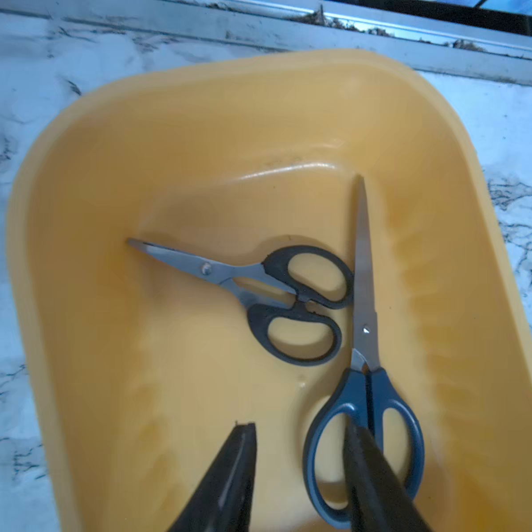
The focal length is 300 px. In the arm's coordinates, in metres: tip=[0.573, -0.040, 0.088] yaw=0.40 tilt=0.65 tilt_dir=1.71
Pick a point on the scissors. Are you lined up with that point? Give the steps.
Scissors: pixel (364, 396)
Spot straight below the gripper: (276, 392)
Error right in the image ≈ 0.044 m
Error up in the image ≈ -0.001 m
Image right, in the arm's axes = (cos(yaw), sin(yaw)) = (cos(0.40), sin(0.40)) = (0.921, 0.389)
Image up, in the arm's axes = (-sin(yaw), cos(yaw)) = (-0.389, 0.921)
Move = error right * image right + error up * image up = 0.044 * (0.921, 0.389) + (-0.001) * (-0.389, 0.921) = (0.041, 0.016) m
Goal = tip + move = (0.573, -0.040) + (0.041, 0.016) = (0.614, -0.024) m
Distance to move = sqrt(0.041^2 + 0.016^2) = 0.044 m
Lined up (within 0.02 m)? 0.044 >= 0.02, so no
